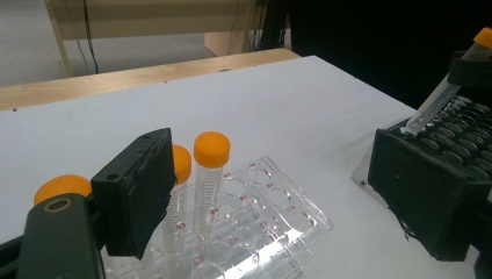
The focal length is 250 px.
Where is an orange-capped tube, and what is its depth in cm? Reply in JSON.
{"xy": [212, 143], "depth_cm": 14.5}
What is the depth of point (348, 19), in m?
1.170
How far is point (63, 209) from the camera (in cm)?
6.0
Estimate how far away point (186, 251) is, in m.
0.148
